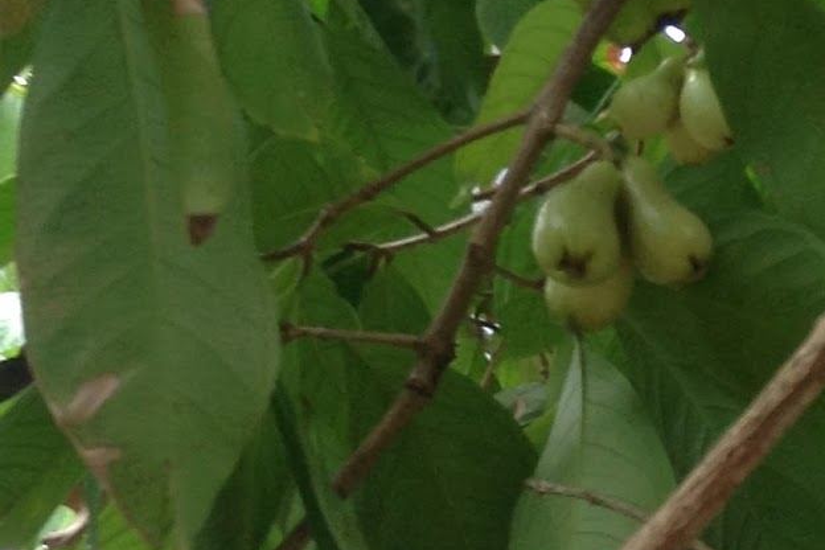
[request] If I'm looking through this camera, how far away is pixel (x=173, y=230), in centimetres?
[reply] 82 centimetres
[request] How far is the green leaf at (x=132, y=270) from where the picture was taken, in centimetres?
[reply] 81 centimetres
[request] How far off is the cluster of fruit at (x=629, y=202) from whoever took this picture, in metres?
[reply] 1.01 metres
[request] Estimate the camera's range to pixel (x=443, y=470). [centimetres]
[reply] 104 centimetres
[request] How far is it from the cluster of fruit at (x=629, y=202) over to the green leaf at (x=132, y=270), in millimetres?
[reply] 253 millimetres
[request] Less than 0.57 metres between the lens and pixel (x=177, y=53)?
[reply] nope
